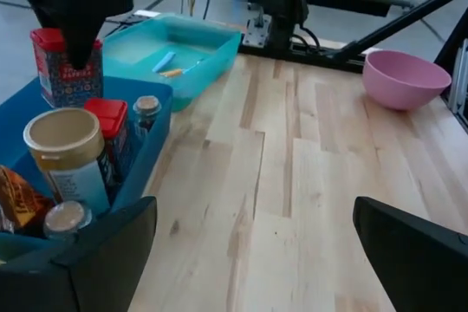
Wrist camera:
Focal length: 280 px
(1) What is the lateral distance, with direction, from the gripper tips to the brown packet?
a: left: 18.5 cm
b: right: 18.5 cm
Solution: a
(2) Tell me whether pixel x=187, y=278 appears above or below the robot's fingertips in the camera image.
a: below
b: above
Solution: a
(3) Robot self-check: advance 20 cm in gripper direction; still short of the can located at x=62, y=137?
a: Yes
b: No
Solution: b
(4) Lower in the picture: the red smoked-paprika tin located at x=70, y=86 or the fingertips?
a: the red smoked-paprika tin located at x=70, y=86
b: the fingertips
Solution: b
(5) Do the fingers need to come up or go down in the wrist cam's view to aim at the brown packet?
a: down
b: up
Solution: a
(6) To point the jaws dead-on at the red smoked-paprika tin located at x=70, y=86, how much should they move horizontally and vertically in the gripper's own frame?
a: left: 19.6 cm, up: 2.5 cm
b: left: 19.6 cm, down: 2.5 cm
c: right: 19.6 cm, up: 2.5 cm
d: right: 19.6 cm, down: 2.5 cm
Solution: a
